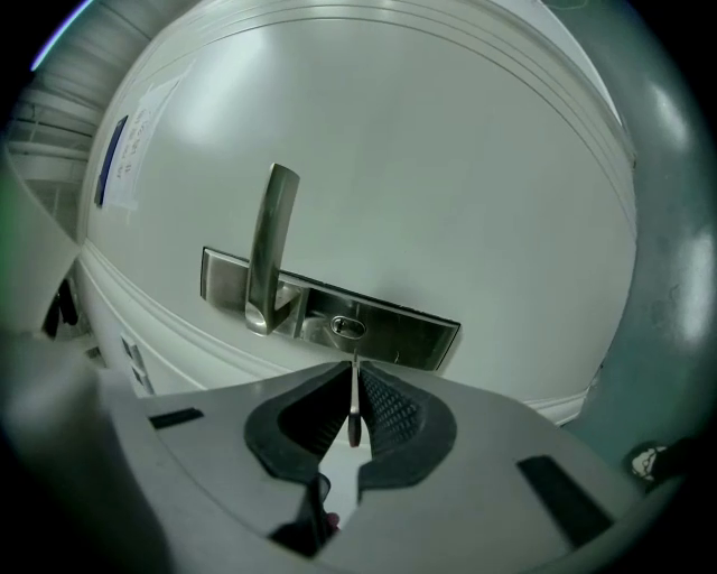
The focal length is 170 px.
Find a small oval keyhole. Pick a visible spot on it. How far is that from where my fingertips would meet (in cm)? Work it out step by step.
Where the fingertips would meet: pixel (348, 360), depth ~ 10.7 cm
Small oval keyhole: pixel (350, 329), depth ~ 17.8 cm
Forward = object depth - fingertip depth = 17.8 - 10.7 = 7.1 cm
Right of the fingertips ~ -0.2 cm
Down from the fingertips ~ -0.1 cm
Total distance = sqrt(forward**2 + right**2 + down**2) = sqrt(7.1**2 + (-0.2)**2 + (-0.1)**2) = 7.1 cm
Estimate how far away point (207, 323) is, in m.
0.19
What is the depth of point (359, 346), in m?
0.18
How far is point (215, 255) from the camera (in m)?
0.17
